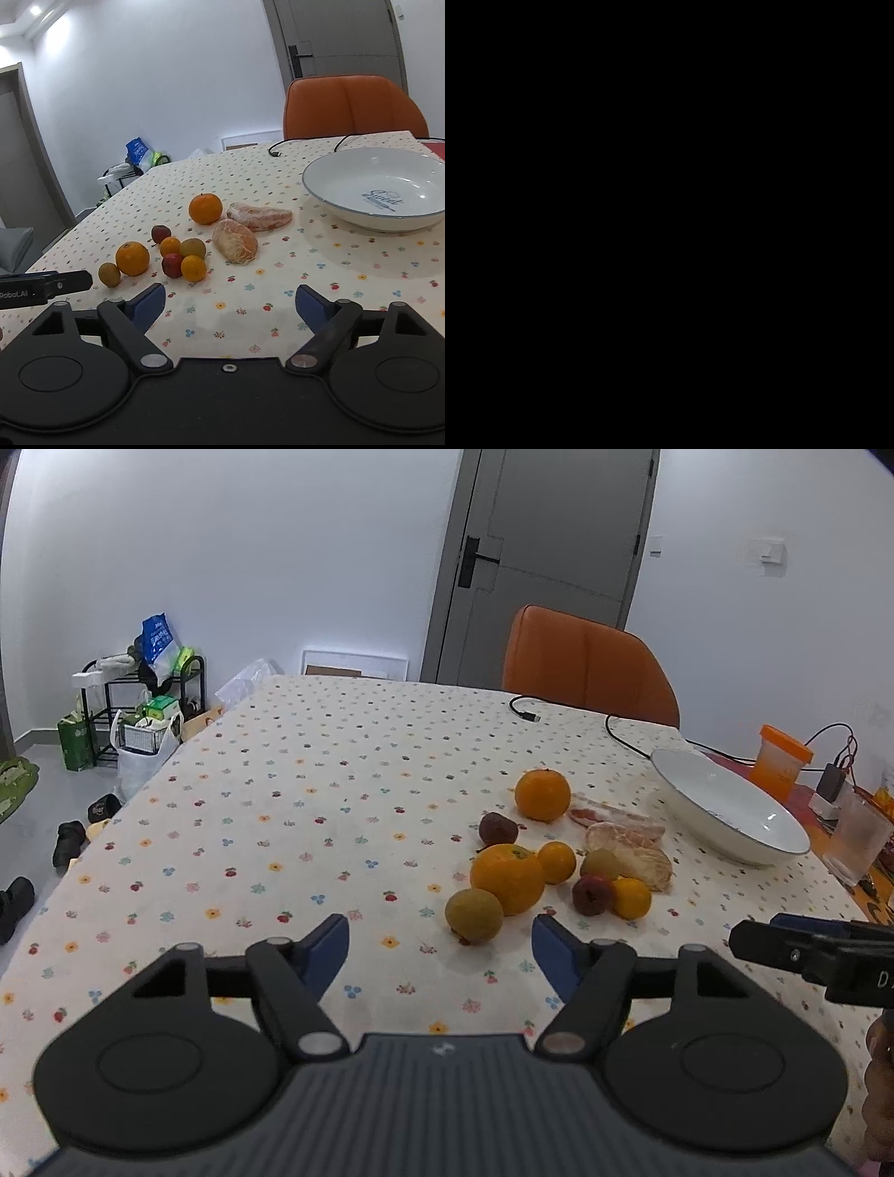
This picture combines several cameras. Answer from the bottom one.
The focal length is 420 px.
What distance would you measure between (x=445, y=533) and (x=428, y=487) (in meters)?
0.23

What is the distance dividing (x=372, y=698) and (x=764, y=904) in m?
0.48

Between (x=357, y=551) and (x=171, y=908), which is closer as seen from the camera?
(x=171, y=908)

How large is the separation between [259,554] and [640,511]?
1705mm

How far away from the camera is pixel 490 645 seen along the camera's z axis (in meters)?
1.69

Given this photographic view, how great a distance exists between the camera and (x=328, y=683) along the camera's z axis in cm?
53.1

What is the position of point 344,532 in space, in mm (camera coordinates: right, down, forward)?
(-406, -1190, 1371)

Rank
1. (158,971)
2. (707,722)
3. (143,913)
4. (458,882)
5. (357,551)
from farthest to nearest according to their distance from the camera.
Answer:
(357,551)
(707,722)
(458,882)
(143,913)
(158,971)

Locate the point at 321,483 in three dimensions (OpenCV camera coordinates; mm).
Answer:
(-502, -1389, 1229)

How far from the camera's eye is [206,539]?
49.75 inches

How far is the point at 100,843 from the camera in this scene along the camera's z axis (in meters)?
0.20

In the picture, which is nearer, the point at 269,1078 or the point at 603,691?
the point at 269,1078

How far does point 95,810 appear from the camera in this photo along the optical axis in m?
1.19

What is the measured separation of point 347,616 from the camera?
5.161 ft

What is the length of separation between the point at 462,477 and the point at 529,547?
1.402 feet

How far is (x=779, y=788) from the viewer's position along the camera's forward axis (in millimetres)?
494

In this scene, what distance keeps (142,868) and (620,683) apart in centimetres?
91.1

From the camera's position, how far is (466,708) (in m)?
0.53

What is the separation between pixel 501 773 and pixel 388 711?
169 mm

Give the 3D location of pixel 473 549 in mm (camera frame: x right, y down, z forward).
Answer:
(125, -1133, 1456)

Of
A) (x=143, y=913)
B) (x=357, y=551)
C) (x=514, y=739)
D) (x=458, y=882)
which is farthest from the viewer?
(x=357, y=551)

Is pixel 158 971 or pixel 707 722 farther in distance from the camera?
pixel 707 722

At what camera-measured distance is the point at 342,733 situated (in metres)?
0.39
